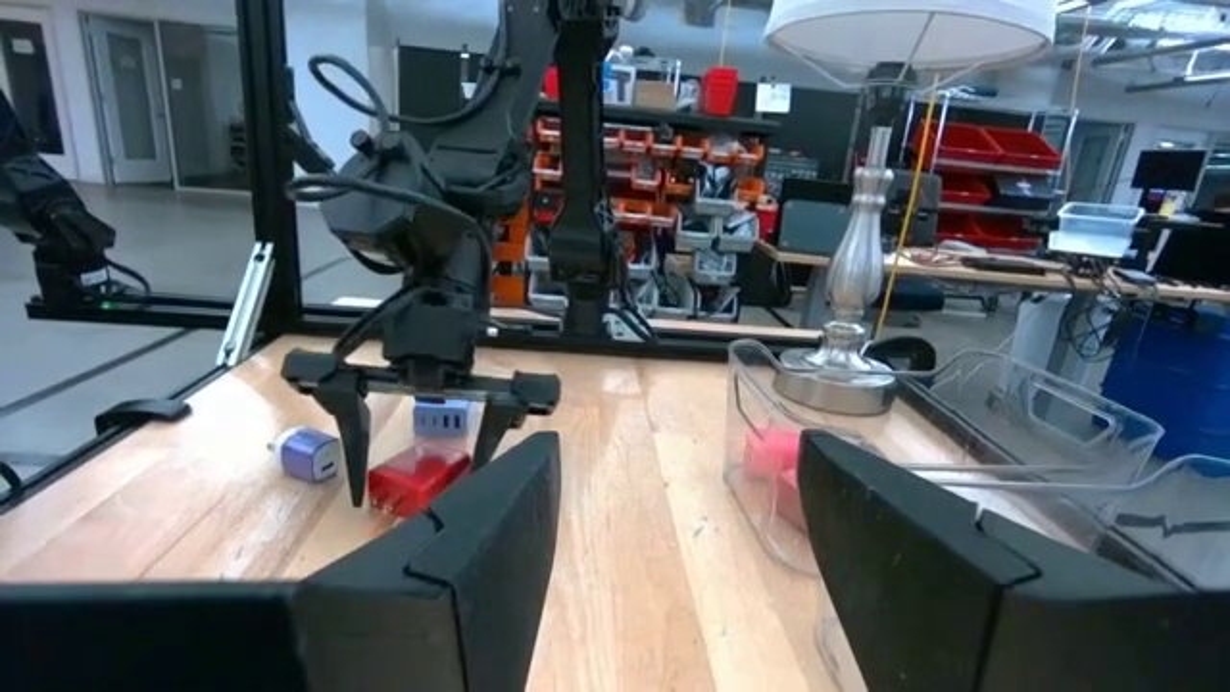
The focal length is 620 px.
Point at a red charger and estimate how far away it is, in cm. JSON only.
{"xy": [412, 479], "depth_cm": 40.4}
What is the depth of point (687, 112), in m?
2.23
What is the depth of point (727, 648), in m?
0.33
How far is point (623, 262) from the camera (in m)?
0.78
